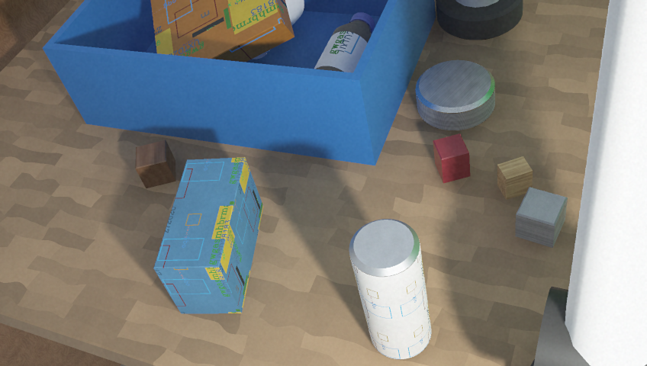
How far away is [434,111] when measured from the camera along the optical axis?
0.776m

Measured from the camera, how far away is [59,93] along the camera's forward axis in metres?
0.965

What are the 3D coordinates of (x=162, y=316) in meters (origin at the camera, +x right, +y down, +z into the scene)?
(-0.154, 0.127, 0.699)

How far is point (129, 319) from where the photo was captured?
0.703 metres

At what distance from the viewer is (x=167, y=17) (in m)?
0.884

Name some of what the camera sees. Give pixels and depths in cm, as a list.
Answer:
- block [452,158]: 72.0 cm

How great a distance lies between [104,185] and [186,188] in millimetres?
181

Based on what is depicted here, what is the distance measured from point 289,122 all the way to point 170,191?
6.14 inches

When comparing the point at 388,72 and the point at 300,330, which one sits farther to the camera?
the point at 388,72

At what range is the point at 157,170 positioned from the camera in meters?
0.799

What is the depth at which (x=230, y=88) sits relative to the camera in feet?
2.511

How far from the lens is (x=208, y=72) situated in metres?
0.758

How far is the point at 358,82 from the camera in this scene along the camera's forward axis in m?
0.693

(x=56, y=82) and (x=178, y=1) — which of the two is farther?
(x=56, y=82)

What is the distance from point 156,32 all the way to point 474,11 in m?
0.383

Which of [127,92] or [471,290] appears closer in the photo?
[471,290]

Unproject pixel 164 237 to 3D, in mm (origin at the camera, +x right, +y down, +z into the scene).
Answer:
(-144, 49, 661)

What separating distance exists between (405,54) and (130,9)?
0.371m
